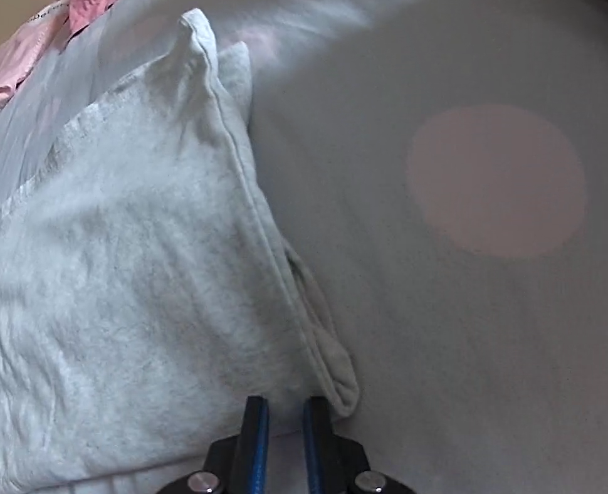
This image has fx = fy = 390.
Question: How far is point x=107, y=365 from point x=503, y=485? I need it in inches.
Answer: 6.3 inches

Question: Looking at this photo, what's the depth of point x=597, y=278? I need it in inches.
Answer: 3.8 inches

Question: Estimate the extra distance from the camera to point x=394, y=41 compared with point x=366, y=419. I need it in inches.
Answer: 2.8 inches

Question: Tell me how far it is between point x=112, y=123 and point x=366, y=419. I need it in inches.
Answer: 9.6 inches

